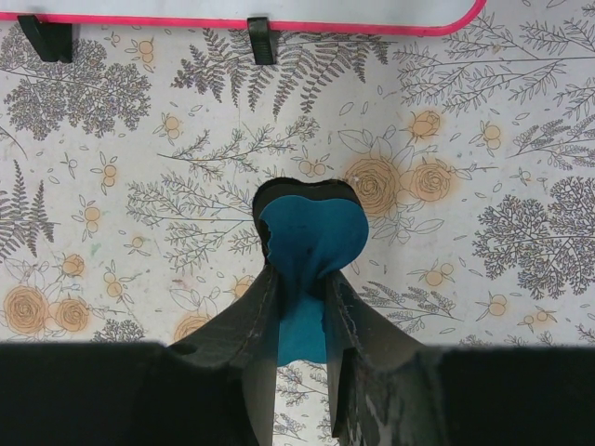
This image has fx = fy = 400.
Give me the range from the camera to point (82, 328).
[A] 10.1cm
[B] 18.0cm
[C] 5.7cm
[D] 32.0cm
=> [D]
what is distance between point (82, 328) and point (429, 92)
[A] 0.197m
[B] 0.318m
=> [B]
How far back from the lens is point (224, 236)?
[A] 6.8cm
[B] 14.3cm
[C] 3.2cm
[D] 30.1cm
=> [D]
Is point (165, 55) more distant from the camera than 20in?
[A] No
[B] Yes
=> [A]
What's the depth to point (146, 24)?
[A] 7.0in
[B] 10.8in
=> [B]
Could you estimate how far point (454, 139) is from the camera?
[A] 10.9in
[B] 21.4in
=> [A]
